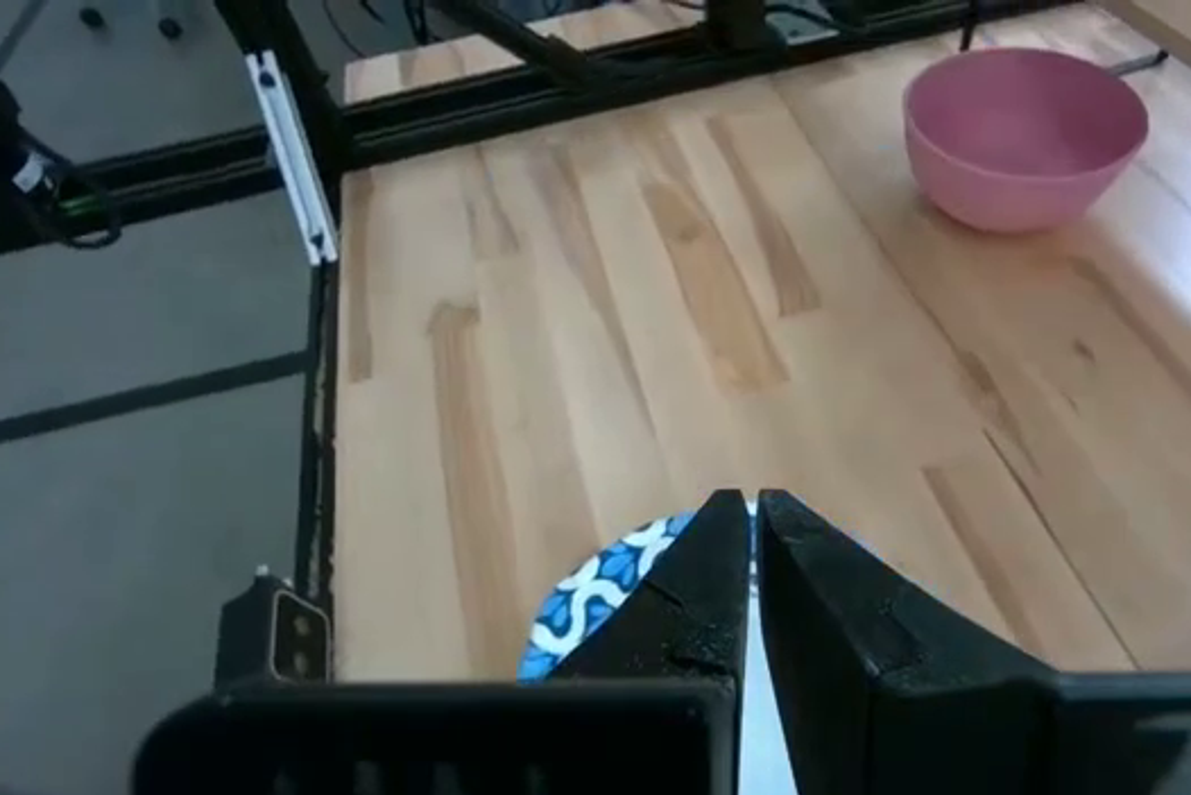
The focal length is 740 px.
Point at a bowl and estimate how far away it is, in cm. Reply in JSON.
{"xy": [1026, 125], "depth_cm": 52.5}
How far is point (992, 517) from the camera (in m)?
0.381
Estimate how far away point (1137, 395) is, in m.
0.418
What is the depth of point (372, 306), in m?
0.513
